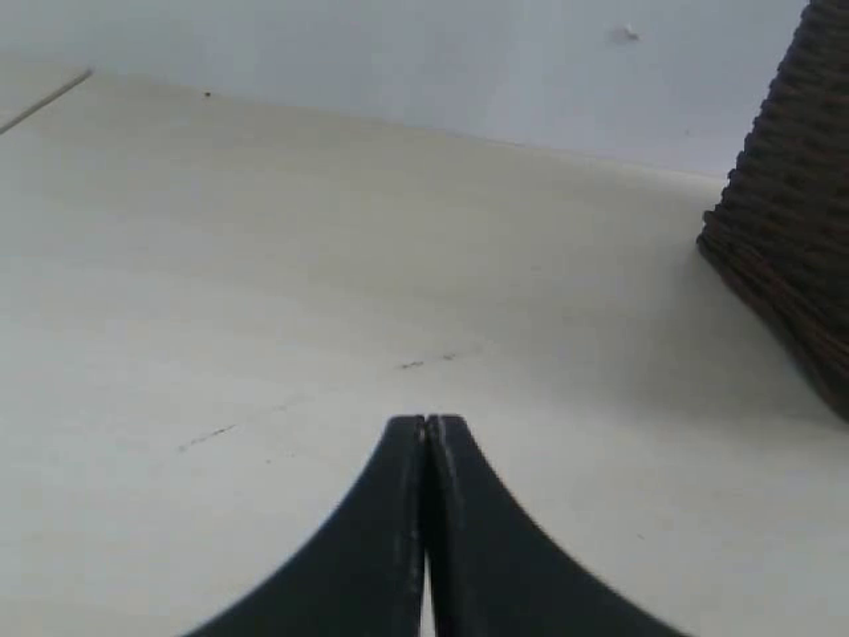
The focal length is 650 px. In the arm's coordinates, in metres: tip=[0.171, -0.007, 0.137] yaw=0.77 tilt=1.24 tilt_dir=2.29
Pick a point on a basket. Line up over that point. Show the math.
Basket: at (774, 238)
Where the gripper would land: below the picture
Gap right in the picture ≈ 0.273 m
Gap up in the picture ≈ 0.315 m
Picture right, in the arm's axes = (cos(yaw), sin(yaw)) = (cos(0.77), sin(0.77)) = (0.718, 0.696)
Picture up, in the arm's axes = (-sin(yaw), cos(yaw)) = (-0.696, 0.718)
Move = gap right × picture right + gap up × picture up = 0.273 × (0.718, 0.696) + 0.315 × (-0.696, 0.718) = (-0.023, 0.416) m
New position = tip + move = (0.171, -0.007) + (-0.023, 0.416) = (0.148, 0.409) m
Length of the move = √((-0.023)² + 0.416²) = 0.417 m
Lined up already (within 0.02 m)? 0.417 ≥ 0.02, so no
